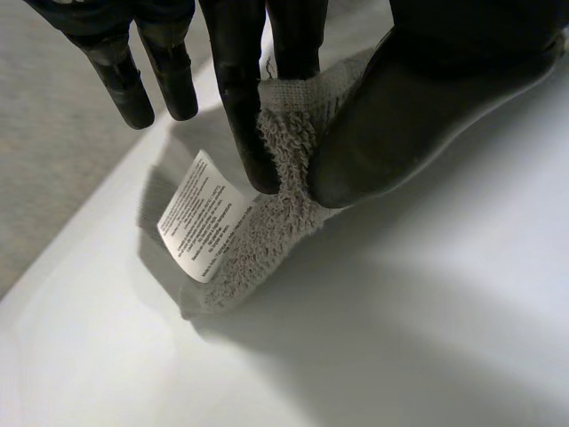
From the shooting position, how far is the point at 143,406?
0.798 feet

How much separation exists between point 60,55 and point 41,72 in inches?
1.60

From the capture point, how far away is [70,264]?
18.94 inches

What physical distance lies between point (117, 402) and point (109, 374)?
0.03 m

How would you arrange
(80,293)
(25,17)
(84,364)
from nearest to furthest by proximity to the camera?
(84,364)
(80,293)
(25,17)

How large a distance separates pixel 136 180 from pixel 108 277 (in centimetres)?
18.4

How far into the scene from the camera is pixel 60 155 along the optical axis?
578 mm

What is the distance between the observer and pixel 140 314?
1.024 feet

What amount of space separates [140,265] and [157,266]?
36 millimetres

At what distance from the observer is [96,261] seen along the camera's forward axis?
0.44 meters

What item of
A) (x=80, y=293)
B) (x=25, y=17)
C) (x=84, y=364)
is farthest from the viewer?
(x=25, y=17)

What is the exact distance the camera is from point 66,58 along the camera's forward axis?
55.5 centimetres

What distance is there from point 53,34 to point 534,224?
2.210 ft

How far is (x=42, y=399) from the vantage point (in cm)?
32.5

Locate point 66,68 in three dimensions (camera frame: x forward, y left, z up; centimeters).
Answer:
(55.8, 35.4, 24.0)

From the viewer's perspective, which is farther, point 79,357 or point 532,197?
point 79,357

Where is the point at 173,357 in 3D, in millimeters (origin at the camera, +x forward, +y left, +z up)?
(254, 82, -103)

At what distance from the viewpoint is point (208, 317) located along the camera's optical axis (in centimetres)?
25.3

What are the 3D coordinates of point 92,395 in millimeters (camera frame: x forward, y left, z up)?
(286, 160, -148)

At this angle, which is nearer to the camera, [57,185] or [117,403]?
[117,403]

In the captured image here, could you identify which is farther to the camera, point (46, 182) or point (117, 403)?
point (46, 182)

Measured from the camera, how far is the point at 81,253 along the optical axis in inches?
19.04

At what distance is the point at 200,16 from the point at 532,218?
0.69 metres
